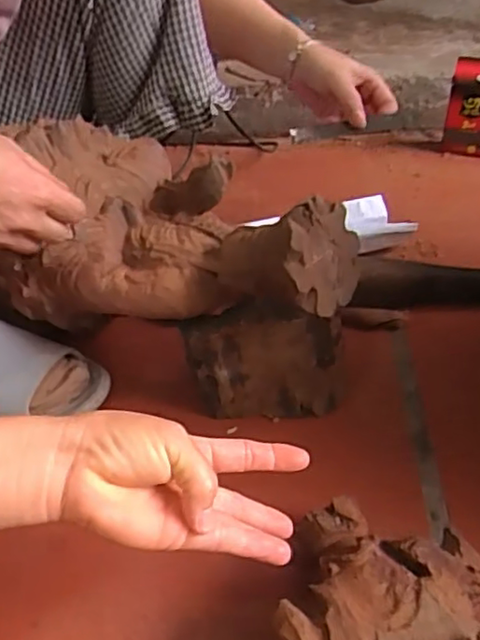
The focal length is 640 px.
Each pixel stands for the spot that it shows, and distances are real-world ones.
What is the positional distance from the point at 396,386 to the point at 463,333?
0.389ft

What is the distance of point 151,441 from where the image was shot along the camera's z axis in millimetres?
330

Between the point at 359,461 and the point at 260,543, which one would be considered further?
the point at 359,461

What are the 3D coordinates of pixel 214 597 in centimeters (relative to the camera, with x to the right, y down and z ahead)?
(-2.0, 21.8, 49.5)

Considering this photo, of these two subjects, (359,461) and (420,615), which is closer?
(420,615)

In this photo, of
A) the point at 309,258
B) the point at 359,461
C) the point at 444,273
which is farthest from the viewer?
the point at 444,273

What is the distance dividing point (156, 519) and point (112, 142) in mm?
441

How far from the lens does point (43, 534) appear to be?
0.537 m

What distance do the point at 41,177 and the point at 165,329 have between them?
0.339 metres

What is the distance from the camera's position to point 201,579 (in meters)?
0.504

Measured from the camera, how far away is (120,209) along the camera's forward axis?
604 millimetres

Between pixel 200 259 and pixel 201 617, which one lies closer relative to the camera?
pixel 201 617

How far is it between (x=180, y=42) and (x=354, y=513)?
1.588 feet

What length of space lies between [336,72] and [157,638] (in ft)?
1.777

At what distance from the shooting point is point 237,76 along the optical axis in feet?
3.369

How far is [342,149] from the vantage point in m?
1.050

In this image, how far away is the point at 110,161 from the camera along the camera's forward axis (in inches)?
25.19

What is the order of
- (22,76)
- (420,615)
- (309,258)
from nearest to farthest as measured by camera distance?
(420,615) → (309,258) → (22,76)

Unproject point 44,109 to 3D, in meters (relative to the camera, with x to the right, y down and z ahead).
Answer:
(-0.214, -0.230, 0.708)

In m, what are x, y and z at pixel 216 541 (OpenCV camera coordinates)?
(-0.013, 0.122, 0.346)

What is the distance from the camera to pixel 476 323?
72.4cm

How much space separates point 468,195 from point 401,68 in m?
0.279

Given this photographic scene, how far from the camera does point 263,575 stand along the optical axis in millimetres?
497
